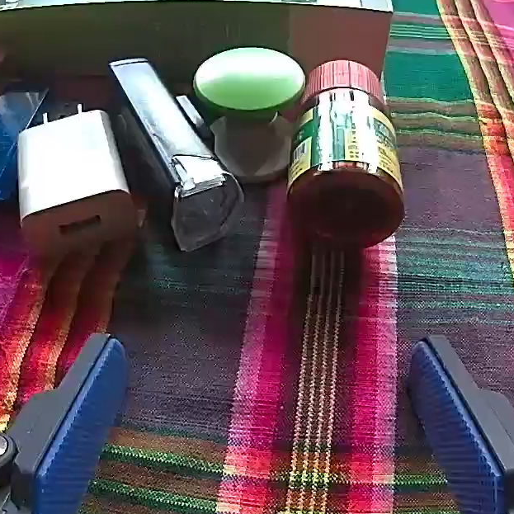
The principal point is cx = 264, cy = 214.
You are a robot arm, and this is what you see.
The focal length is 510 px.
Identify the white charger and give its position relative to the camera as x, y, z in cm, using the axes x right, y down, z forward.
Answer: -5.3, -0.9, 13.5
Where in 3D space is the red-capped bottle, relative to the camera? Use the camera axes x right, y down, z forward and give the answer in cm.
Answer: 2.1, -1.5, 12.6
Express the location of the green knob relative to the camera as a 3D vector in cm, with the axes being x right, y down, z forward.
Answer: -0.4, -3.8, 14.6
